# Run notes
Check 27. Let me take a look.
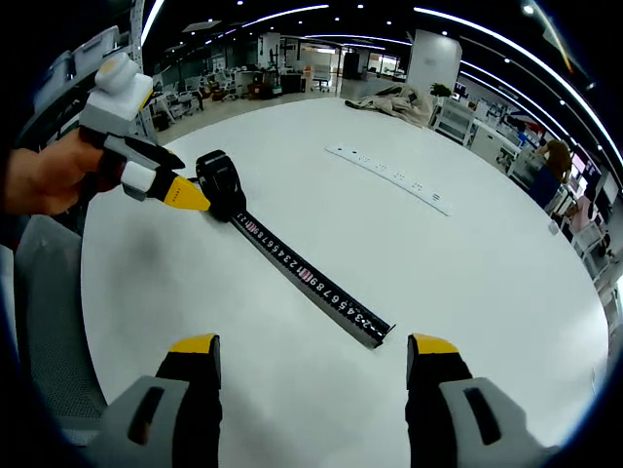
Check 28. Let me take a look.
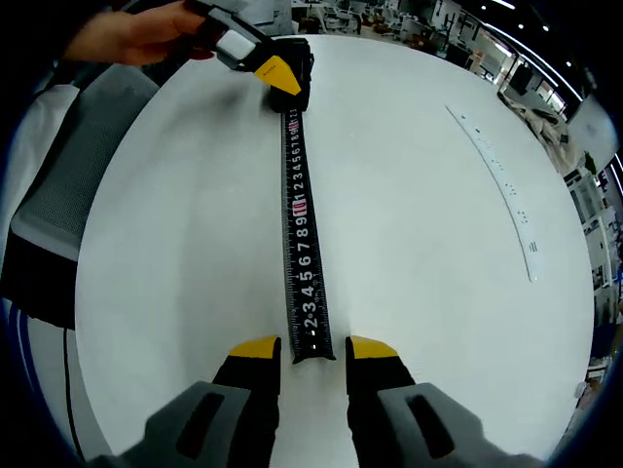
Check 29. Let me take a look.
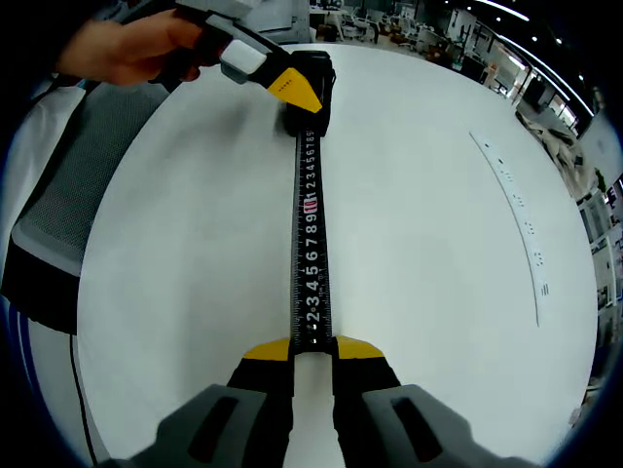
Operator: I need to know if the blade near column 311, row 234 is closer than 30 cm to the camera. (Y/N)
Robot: Y
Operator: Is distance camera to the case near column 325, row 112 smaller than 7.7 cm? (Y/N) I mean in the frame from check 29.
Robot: N
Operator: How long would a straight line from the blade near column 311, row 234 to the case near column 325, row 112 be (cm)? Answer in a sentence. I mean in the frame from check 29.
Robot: Between the blade near column 311, row 234 and the case near column 325, row 112, the distance is 12.6 cm.
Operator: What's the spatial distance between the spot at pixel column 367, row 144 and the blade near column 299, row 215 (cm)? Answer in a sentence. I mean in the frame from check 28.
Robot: The Euclidean distance from the spot at pixel column 367, row 144 to the blade near column 299, row 215 measures 11.1 cm.
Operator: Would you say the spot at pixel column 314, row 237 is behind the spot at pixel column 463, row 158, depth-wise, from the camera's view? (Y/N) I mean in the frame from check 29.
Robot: N
